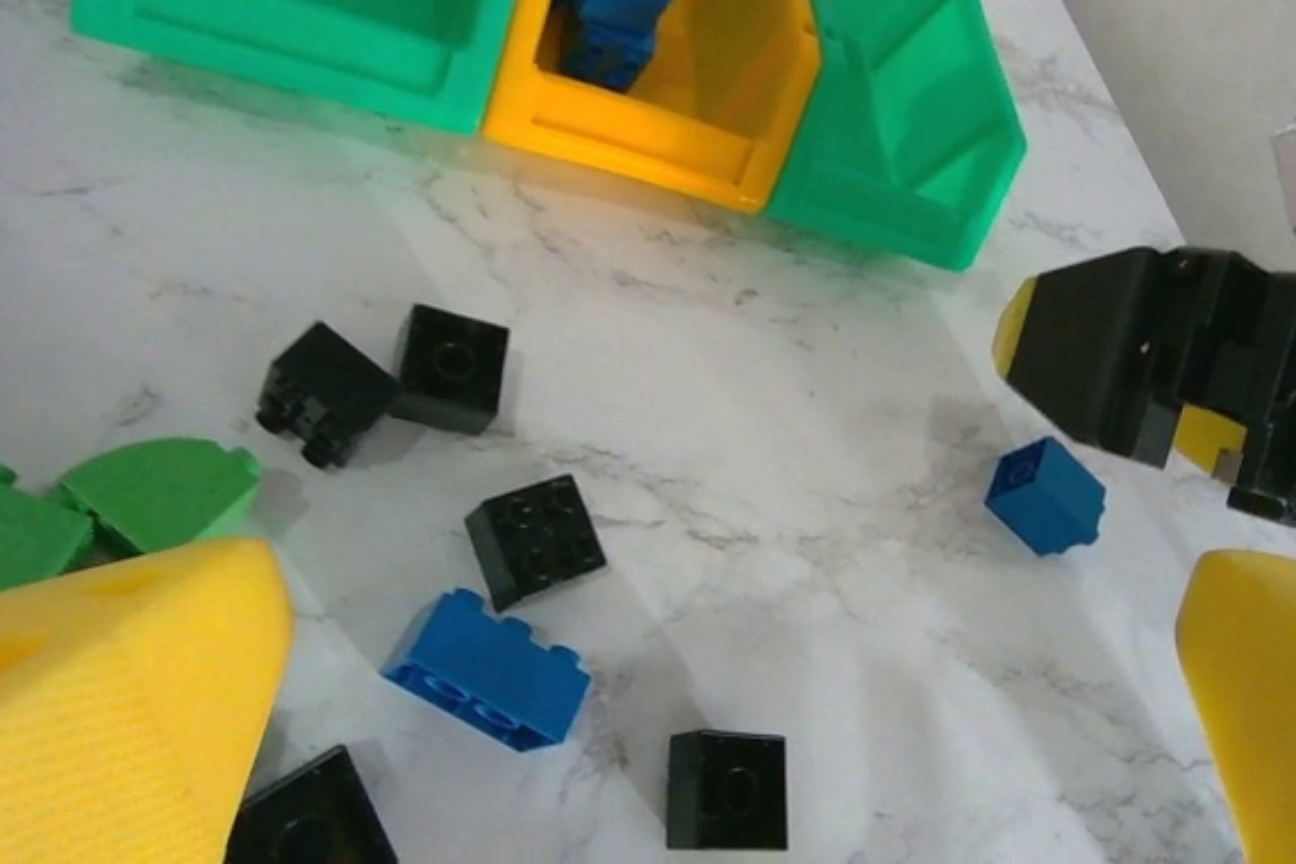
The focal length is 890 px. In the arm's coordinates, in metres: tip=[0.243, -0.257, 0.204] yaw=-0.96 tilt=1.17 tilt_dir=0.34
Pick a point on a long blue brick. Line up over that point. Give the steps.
Long blue brick: pixel (483, 667)
Going straight down, the gripper lands at: (361, 751)
Offset right in the image ≈ 0.025 m
Offset up in the image ≈ 0.022 m
Image right, in the arm's axes = (cos(yaw), sin(yaw)) = (cos(-0.96), sin(-0.96)) = (0.574, -0.819)
Image up, in the arm's axes = (-sin(yaw), cos(yaw)) = (0.819, 0.574)
Move = offset right × image right + offset up × image up = 0.025 × (0.574, -0.819) + 0.022 × (0.819, 0.574) = (0.032, -0.008) m
New position = tip + move = (0.243, -0.257) + (0.032, -0.008) = (0.275, -0.265) m
Distance to move = √(0.032² + (-0.008)²) = 0.033 m
Lined up before moving (within 0.02 m)? 0.033 ≥ 0.02, so no
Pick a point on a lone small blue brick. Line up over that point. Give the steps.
Lone small blue brick: pixel (1044, 496)
Going straight down, the gripper lands at: (361, 751)
Offset right in the image ≈ 0.262 m
Offset up in the image ≈ 0.121 m
Image right, in the arm's axes = (cos(yaw), sin(yaw)) = (cos(-0.96), sin(-0.96)) = (0.574, -0.819)
Image up, in the arm's axes = (-sin(yaw), cos(yaw)) = (0.819, 0.574)
Move = offset right × image right + offset up × image up = 0.262 × (0.574, -0.819) + 0.121 × (0.819, 0.574) = (0.249, -0.145) m
New position = tip + move = (0.243, -0.257) + (0.249, -0.145) = (0.492, -0.402) m
Distance to move = √(0.249² + (-0.145)²) = 0.288 m
Lined up before moving (within 0.02 m)? 0.288 ≥ 0.02, so no
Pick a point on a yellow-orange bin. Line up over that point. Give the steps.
Yellow-orange bin: pixel (708, 46)
Going straight down, the gripper lands at: (361, 751)
Offset right in the image ≈ 0.092 m
Offset up in the image ≈ 0.316 m
Image right, in the arm's axes = (cos(yaw), sin(yaw)) = (cos(-0.96), sin(-0.96)) = (0.574, -0.819)
Image up, in the arm's axes = (-sin(yaw), cos(yaw)) = (0.819, 0.574)
Move = offset right × image right + offset up × image up = 0.092 × (0.574, -0.819) + 0.316 × (0.819, 0.574) = (0.312, 0.106) m
New position = tip + move = (0.243, -0.257) + (0.312, 0.106) = (0.555, -0.151) m
Distance to move = √(0.312² + 0.106²) = 0.330 m
Lined up before moving (within 0.02 m)? 0.330 ≥ 0.02, so no
